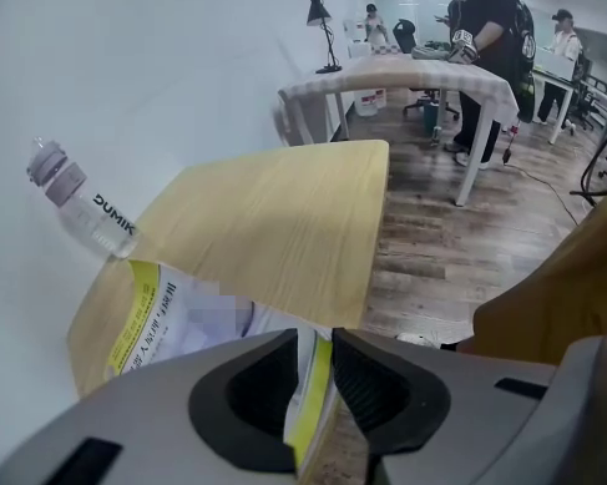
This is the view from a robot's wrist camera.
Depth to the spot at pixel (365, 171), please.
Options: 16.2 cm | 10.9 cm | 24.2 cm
24.2 cm
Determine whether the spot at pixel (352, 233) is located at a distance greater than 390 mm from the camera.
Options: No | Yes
No
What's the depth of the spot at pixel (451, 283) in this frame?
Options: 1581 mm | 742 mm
742 mm
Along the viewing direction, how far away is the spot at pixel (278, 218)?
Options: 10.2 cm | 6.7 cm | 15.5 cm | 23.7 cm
23.7 cm
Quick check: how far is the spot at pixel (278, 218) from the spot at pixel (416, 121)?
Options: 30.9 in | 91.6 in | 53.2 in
91.6 in
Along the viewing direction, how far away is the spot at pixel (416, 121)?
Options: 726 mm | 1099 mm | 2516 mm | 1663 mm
1663 mm
